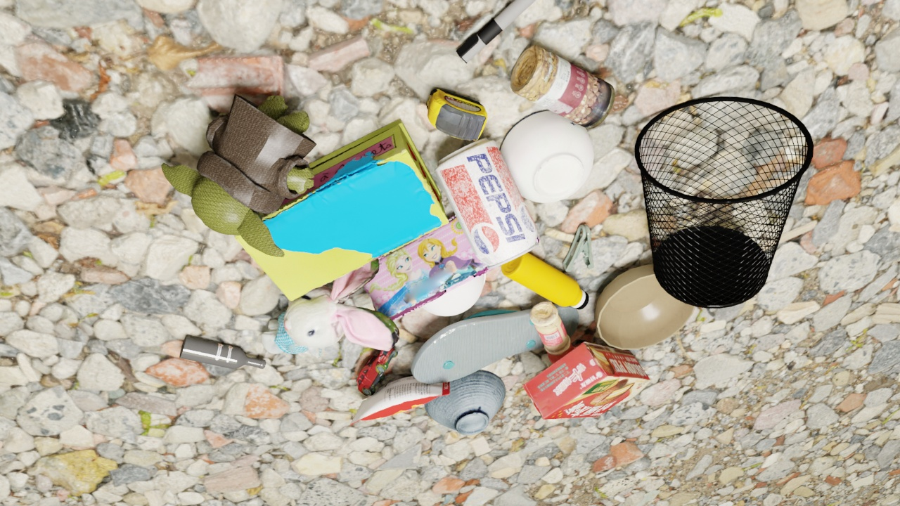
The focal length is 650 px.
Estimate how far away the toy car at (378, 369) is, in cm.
95.2
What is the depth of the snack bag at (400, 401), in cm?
95.2
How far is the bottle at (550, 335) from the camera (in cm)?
93.4
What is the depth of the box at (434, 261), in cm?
81.7
